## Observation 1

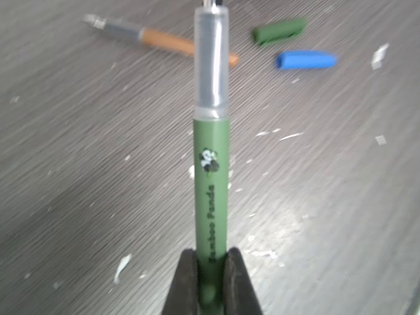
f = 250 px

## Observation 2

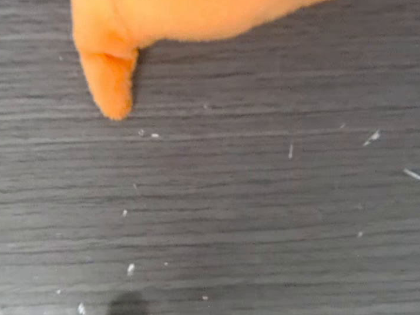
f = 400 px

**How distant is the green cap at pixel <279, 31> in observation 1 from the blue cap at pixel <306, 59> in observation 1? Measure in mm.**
Looks like 35 mm.

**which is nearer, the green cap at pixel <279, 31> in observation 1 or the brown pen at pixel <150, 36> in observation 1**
The brown pen, it seems.

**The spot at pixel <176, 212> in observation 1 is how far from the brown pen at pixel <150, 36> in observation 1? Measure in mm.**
Straight line: 128 mm.

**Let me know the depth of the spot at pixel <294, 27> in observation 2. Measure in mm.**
Maybe 131 mm.

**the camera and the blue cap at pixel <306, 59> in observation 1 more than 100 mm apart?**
Yes

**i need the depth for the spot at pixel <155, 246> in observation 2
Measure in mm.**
Close to 126 mm.

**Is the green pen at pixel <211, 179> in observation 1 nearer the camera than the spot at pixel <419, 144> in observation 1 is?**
Yes

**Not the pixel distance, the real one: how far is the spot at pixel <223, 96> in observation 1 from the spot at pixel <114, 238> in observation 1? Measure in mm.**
My estimate is 137 mm.

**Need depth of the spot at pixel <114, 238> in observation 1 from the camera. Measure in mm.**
175 mm, roughly.

